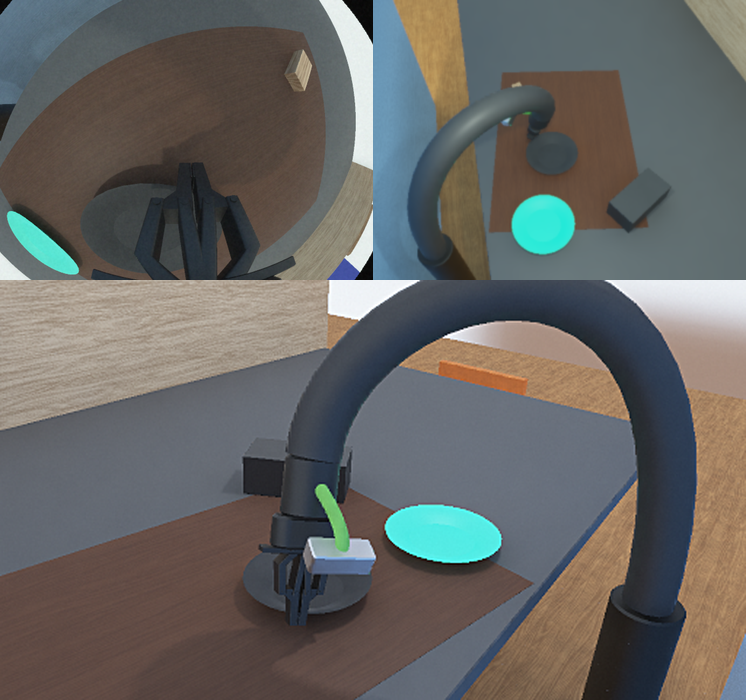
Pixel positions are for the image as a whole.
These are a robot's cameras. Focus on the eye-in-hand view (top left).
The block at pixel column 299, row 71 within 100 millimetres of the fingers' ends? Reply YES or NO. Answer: NO
